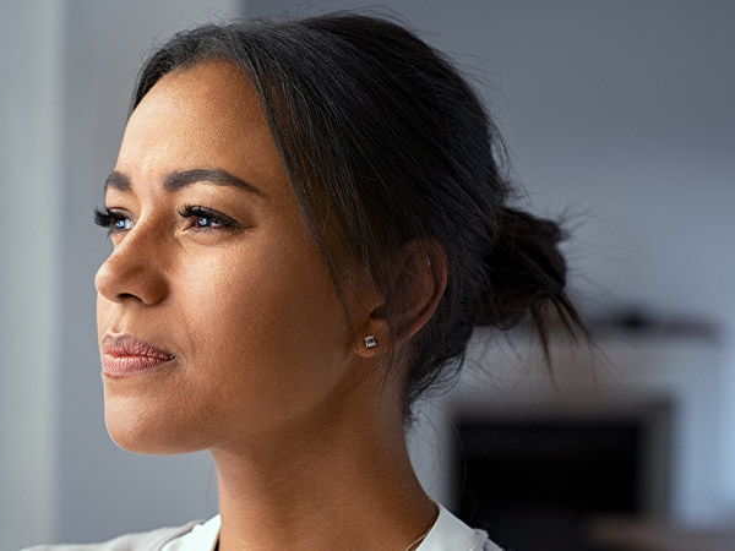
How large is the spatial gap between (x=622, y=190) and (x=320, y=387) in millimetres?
4679

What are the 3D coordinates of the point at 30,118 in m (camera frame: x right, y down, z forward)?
(-0.50, -0.24, 1.85)

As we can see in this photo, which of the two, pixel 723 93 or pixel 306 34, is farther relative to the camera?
pixel 723 93

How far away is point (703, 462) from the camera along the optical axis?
5428 millimetres

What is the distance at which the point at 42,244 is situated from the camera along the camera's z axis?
1868 mm

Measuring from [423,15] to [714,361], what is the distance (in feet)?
6.61

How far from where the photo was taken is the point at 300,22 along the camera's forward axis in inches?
37.7

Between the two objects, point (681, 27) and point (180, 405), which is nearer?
point (180, 405)

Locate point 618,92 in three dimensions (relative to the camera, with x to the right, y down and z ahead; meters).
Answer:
(1.14, -0.84, 5.43)

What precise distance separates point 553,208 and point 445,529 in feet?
14.0

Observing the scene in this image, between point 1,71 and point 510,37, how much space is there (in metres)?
3.71

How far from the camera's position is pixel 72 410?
6.23ft

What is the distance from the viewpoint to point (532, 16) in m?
5.32

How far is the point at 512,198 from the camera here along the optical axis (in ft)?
3.77

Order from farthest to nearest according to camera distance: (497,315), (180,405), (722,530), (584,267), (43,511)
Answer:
(584,267) > (722,530) > (43,511) > (497,315) > (180,405)

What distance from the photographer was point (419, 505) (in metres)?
1.03

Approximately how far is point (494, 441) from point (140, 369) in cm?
454

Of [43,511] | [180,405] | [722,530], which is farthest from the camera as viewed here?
[722,530]

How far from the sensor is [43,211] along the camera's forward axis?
6.12 ft

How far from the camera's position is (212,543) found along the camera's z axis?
3.45ft

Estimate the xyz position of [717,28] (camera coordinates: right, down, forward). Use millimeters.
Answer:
(1616, -1143, 5473)

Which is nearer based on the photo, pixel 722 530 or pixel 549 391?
pixel 722 530

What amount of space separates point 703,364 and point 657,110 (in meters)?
1.18
